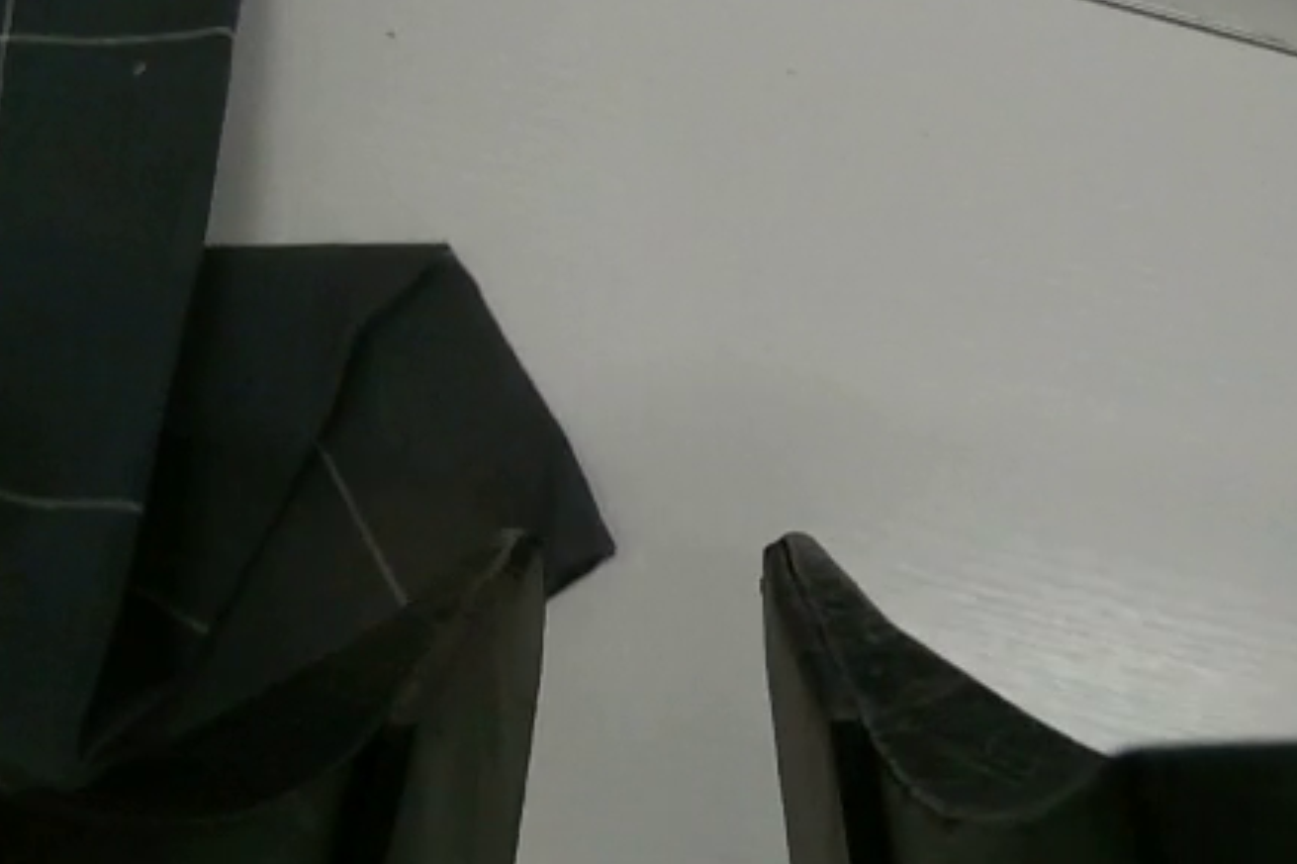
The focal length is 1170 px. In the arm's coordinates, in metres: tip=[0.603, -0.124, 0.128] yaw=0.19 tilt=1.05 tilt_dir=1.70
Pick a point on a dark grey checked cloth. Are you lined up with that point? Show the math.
Dark grey checked cloth: at (87, 473)
Where the gripper would land if lowered straight down: (620, 573)
Offset right in the picture ≈ -0.103 m
Offset up in the picture ≈ 0.018 m
Picture right, in the arm's axes = (cos(yaw), sin(yaw)) = (cos(0.19), sin(0.19)) = (0.982, 0.189)
Picture up, in the arm's axes = (-sin(yaw), cos(yaw)) = (-0.189, 0.982)
Move = offset right × picture right + offset up × picture up = -0.103 × (0.982, 0.189) + 0.018 × (-0.189, 0.982) = (-0.105, -0.002) m
Goal = tip + move = (0.603, -0.124) + (-0.105, -0.002) = (0.498, -0.126) m
Length of the move = √((-0.105)² + (-0.002)²) = 0.105 m
Lined up (within 0.02 m)? 0.105 ≥ 0.02, so no
